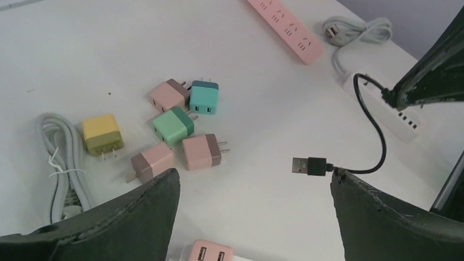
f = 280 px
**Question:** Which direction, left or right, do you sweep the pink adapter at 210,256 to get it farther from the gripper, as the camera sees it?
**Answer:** left

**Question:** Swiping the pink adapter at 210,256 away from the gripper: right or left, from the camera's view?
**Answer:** left

